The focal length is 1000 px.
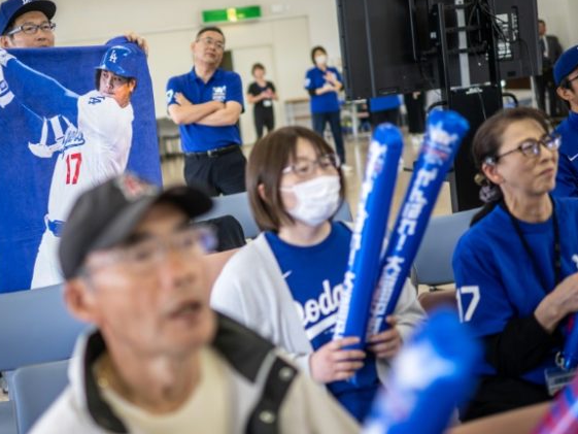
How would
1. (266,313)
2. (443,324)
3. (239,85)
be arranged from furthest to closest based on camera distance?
(239,85)
(266,313)
(443,324)

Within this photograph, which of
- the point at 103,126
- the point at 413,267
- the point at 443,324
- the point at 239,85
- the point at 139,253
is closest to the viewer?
the point at 443,324

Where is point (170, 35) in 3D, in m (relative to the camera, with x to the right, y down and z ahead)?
(-2.45, -3.75, 20.61)

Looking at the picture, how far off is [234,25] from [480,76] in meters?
15.7

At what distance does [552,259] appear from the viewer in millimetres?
2817

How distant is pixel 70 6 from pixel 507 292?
1844cm

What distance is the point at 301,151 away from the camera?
8.75 feet

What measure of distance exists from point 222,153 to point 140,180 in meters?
4.91

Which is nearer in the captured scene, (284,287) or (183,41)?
(284,287)

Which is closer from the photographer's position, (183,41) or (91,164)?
(91,164)

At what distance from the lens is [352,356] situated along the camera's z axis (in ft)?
7.76

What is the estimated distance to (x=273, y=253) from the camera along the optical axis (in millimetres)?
2651

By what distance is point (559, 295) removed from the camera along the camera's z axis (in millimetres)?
2587

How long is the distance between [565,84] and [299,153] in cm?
197

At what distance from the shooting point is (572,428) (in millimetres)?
1293

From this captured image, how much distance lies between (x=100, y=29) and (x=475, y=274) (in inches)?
725

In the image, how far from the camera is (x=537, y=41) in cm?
583

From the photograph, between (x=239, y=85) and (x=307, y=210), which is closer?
(x=307, y=210)

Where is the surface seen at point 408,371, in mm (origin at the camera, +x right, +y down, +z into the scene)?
(130, 168, 1082)

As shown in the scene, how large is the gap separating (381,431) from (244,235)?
12.4 ft

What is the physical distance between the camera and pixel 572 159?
13.5ft

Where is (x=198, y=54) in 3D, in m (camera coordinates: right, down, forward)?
(-0.58, -1.05, 6.43)

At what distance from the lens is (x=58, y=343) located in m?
3.60
